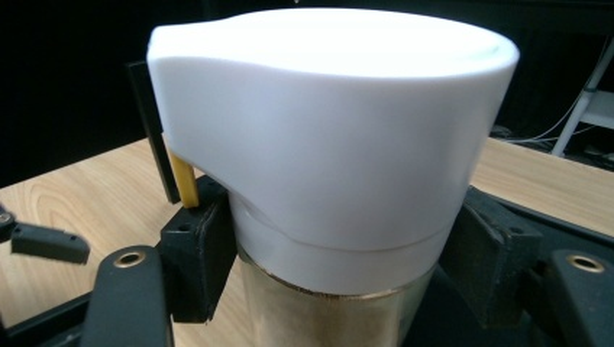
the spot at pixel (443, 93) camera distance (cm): 4.3
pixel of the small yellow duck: Not in the image
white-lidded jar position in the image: (326, 145)
